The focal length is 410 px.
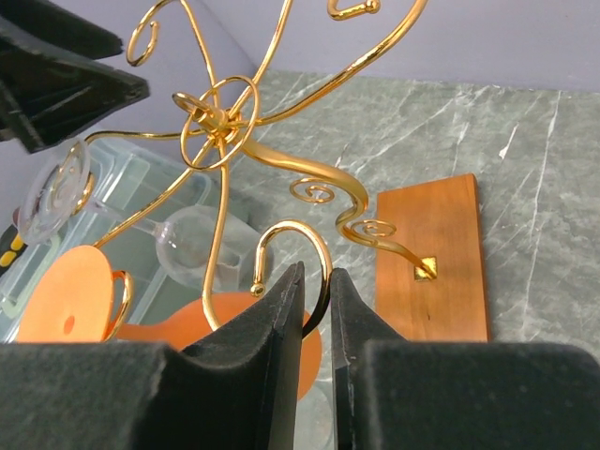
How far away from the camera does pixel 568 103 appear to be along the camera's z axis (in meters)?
0.43

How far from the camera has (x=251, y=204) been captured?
665mm

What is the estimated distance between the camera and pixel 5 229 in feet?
2.00

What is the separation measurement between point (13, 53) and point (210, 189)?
1.090 feet

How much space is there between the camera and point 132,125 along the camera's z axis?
27.10 inches

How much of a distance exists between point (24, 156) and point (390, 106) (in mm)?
521

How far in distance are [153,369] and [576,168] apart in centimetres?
48.2

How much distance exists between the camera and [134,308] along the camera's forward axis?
21.34 inches

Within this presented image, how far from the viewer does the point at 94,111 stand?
0.28 m

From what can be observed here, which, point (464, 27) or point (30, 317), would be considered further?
point (464, 27)

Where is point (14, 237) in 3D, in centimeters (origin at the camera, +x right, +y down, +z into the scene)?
(-36.7, 1.6, 55.3)

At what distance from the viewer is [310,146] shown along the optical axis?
639mm

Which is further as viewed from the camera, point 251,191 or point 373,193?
point 251,191

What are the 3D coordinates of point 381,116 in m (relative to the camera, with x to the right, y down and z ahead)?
(0.118, -0.157, 0.580)

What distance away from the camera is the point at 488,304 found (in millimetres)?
404

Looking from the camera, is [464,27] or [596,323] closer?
[596,323]

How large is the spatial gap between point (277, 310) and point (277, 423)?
2.6cm
